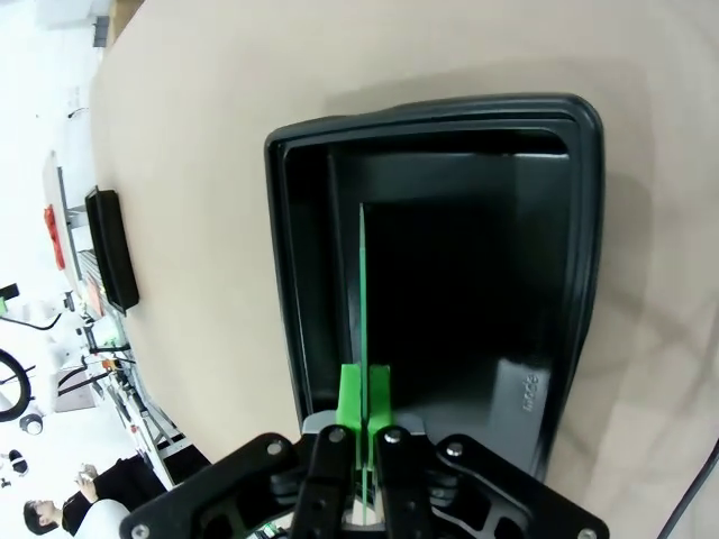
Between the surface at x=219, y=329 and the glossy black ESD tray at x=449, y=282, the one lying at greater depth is the surface at x=219, y=329.
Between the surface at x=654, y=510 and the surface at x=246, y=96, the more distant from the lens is the surface at x=246, y=96.
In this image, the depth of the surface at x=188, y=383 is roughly 466 millimetres.
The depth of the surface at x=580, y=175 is 90 millimetres.
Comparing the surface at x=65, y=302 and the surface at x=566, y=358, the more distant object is the surface at x=65, y=302.
